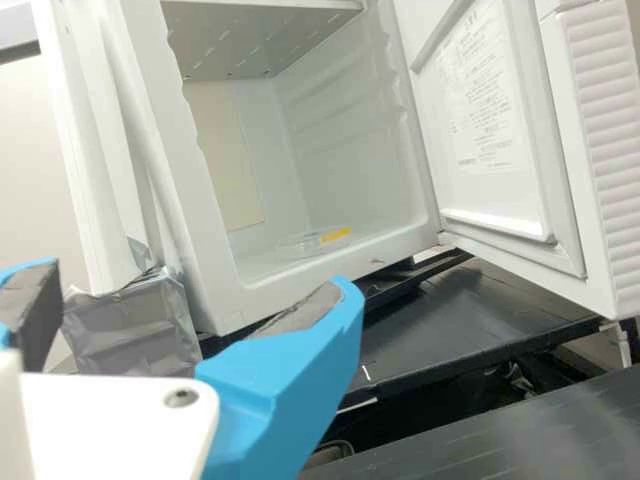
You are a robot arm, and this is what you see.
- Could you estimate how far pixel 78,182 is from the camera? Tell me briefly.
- The camera's distance to pixel 78,182 comes out to 13.6 in.
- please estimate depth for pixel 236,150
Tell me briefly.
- Pixel 236,150 sits 25.0 in from the camera.
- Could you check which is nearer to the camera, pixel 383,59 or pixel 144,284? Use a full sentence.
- Of pixel 144,284 and pixel 383,59, the one nearer the lens is pixel 144,284.
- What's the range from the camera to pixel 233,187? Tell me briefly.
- Pixel 233,187 appears at a camera distance of 24.9 in.
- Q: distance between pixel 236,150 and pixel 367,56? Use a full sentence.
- Taking depth into account, pixel 236,150 and pixel 367,56 are 9.2 in apart.
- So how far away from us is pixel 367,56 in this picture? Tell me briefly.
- The distance between the lens and pixel 367,56 is 20.1 in.
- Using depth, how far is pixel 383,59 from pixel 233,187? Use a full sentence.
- Pixel 233,187 lies at a distance from pixel 383,59 of about 10.8 in.
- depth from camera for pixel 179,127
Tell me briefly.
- The camera sees pixel 179,127 at a depth of 14.1 in.
